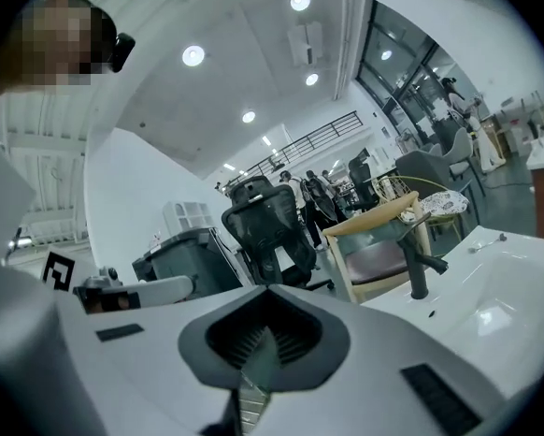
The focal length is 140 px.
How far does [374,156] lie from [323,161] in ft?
7.129

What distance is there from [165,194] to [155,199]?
11.90 inches

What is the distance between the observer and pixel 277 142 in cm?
551.6

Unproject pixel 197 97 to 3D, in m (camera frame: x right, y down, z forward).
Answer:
(-2.377, -3.891, 3.404)

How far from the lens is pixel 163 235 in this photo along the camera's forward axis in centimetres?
196.4

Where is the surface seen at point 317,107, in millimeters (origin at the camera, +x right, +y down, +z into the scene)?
(1968, -4735, 5004)

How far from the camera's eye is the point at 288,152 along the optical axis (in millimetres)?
5496

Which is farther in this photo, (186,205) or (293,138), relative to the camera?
(293,138)

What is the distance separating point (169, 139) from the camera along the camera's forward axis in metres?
4.263

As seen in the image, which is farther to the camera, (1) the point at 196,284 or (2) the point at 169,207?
(2) the point at 169,207

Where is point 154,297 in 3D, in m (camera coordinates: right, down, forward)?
(-0.108, 0.074, 0.097)

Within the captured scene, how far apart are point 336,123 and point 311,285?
6.262 metres

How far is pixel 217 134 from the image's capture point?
507.5 centimetres

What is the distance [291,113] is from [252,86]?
210.8cm

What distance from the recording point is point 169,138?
13.744 ft

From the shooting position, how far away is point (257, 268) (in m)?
0.987

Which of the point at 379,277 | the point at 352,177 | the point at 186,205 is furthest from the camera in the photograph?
the point at 186,205

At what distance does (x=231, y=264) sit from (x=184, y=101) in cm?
522.6

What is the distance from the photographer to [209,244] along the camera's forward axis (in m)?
1.091

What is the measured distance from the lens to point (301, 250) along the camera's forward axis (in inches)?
39.86

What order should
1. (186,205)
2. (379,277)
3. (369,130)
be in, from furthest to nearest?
1. (369,130)
2. (186,205)
3. (379,277)

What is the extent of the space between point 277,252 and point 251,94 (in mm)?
5697
